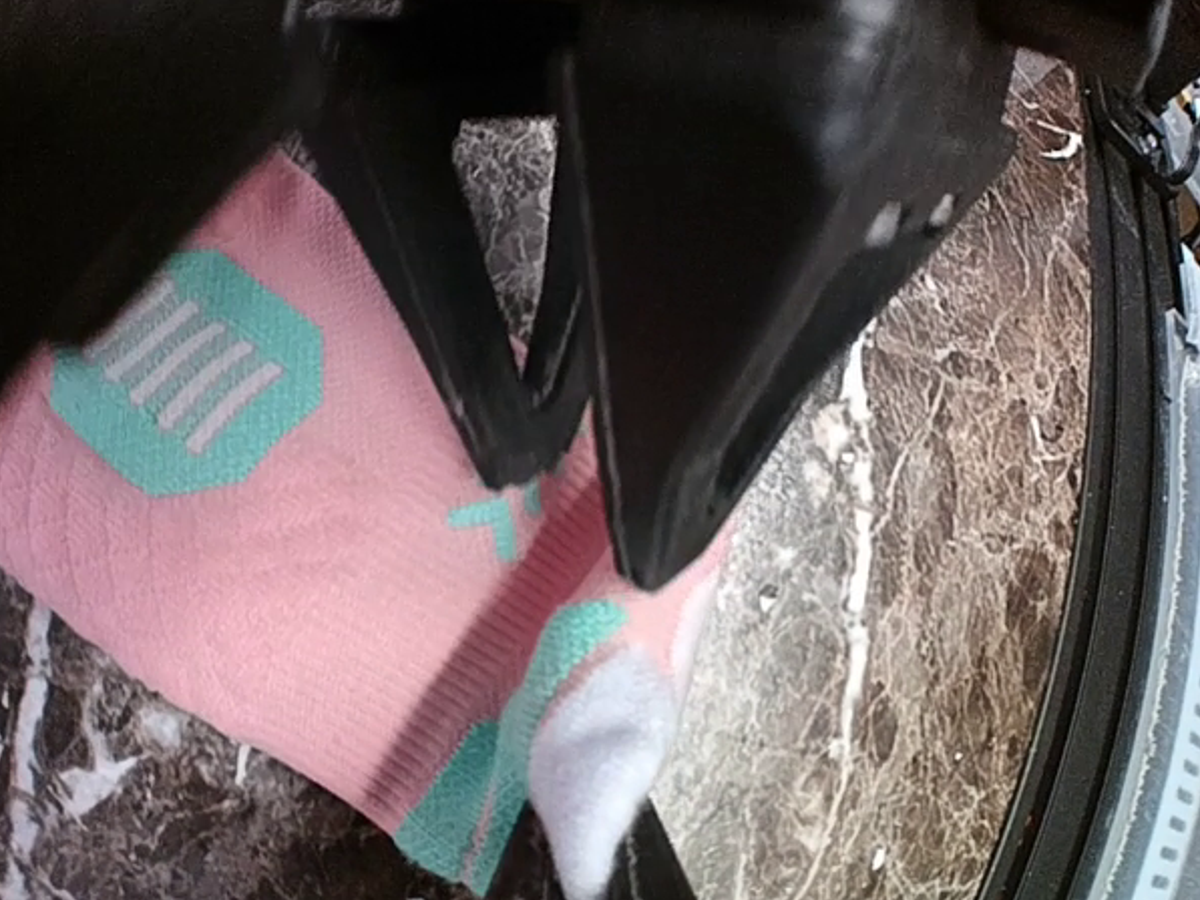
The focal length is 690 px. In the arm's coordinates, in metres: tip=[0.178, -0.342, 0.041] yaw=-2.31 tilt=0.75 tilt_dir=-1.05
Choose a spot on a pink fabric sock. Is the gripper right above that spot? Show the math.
Pink fabric sock: pixel (238, 493)
Going straight down, the gripper lands at: (587, 816)
Gap right in the image ≈ -0.054 m
Gap up in the image ≈ 0.049 m
Image right, in the arm's axes = (cos(yaw), sin(yaw)) = (cos(-2.31), sin(-2.31)) = (-0.674, -0.739)
Image up, in the arm's axes = (-sin(yaw), cos(yaw)) = (0.739, -0.674)
Move = gap right × image right + gap up × image up = -0.054 × (-0.674, -0.739) + 0.049 × (0.739, -0.674) = (0.073, 0.007) m
New position = tip + move = (0.178, -0.342) + (0.073, 0.007) = (0.251, -0.335) m
Distance to move = √(0.073² + 0.007²) = 0.073 m
Lined up (within 0.02 m)? 0.073 ≥ 0.02, so no
